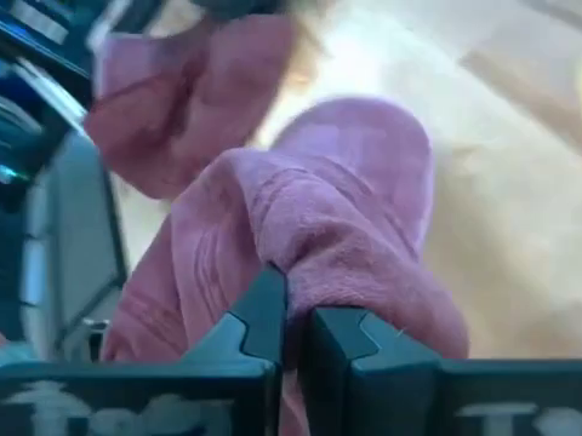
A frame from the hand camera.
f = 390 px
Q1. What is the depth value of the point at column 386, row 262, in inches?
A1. That's 3.8 inches.

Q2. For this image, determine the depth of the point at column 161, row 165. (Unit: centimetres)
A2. 34.7 centimetres from the camera.

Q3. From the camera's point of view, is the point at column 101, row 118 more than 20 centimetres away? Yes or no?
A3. yes

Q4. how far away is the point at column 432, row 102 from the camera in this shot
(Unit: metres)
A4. The depth is 0.241 metres.

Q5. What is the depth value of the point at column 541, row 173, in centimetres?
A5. 19.6 centimetres from the camera.

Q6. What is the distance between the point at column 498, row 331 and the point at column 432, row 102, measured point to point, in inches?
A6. The distance is about 5.2 inches.

